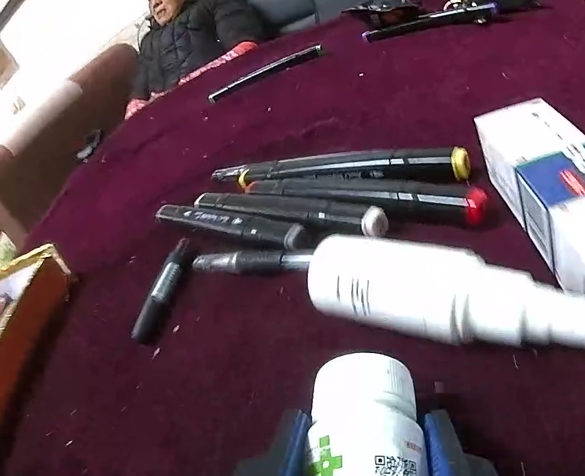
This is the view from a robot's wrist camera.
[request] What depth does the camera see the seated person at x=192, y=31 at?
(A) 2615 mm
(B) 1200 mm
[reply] (B) 1200 mm
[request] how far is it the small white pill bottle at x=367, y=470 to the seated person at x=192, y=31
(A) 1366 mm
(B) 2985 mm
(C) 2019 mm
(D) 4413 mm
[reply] (A) 1366 mm
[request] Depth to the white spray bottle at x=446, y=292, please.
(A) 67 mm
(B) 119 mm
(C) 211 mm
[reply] (B) 119 mm
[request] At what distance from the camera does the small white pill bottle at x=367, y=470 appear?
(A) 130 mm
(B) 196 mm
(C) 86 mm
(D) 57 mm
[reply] (C) 86 mm
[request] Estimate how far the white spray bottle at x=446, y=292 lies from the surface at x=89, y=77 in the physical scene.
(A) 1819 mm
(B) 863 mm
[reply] (A) 1819 mm
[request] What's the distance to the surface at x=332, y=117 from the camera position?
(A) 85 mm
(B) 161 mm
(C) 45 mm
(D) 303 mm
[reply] (D) 303 mm
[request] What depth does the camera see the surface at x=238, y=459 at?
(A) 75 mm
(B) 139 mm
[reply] (B) 139 mm
